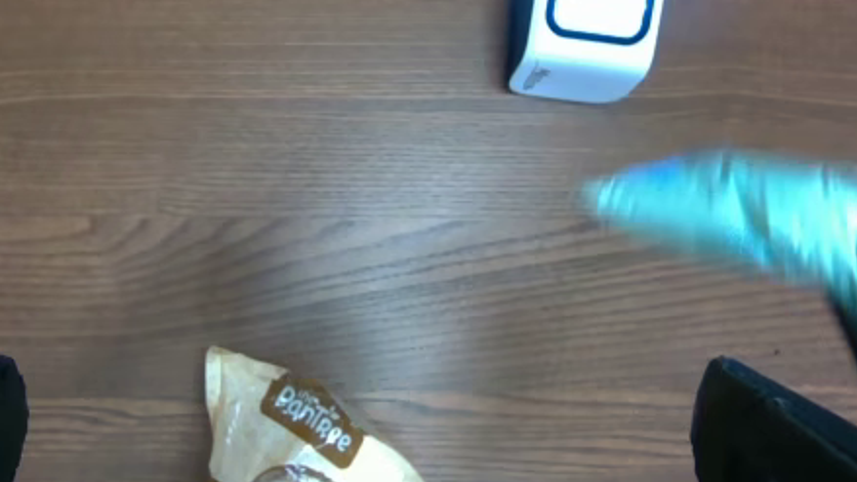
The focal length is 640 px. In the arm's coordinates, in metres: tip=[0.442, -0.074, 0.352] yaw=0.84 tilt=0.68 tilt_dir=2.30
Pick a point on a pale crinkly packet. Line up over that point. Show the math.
Pale crinkly packet: pixel (301, 467)
Where the gripper would land: (302, 329)
Gap right in the picture ≈ 0.001 m
Gap up in the picture ≈ -0.080 m
Picture right, in the arm's axes = (cos(yaw), sin(yaw)) = (cos(0.84), sin(0.84)) = (0.667, 0.745)
Picture up, in the arm's axes = (-sin(yaw), cos(yaw)) = (-0.745, 0.667)
Move = gap right * picture right + gap up * picture up = 0.001 * (0.667, 0.745) + (-0.080) * (-0.745, 0.667) = (0.060, -0.053) m
New position = tip + move = (0.442, -0.074) + (0.060, -0.053) = (0.502, -0.127) m
Distance to move = sqrt(0.060^2 + (-0.053)^2) = 0.080 m
Lined up before moving (within 0.02 m)? 0.080 >= 0.02, so no
